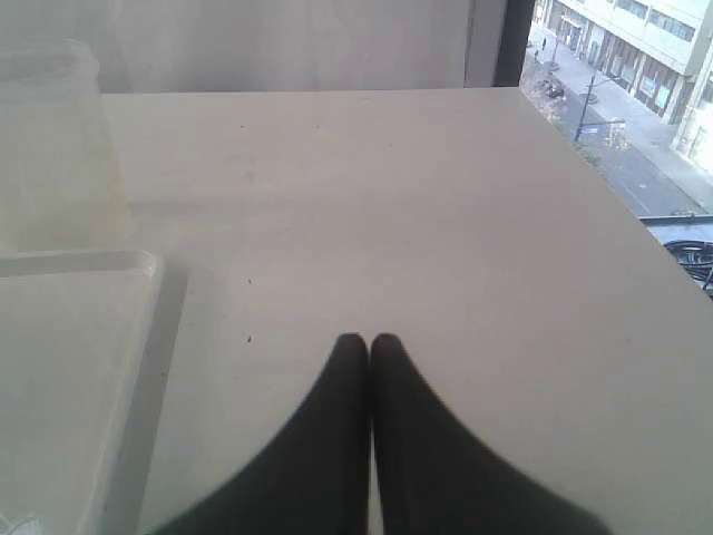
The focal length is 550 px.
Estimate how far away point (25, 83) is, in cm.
35.7
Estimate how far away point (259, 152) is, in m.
0.60
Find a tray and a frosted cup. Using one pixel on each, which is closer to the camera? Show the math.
Tray: at (69, 368), depth ≈ 33.7 cm
Frosted cup: at (50, 145), depth ≈ 38.2 cm
Depths: 33.7 < 38.2
Closer: tray
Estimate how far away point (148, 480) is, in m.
0.28
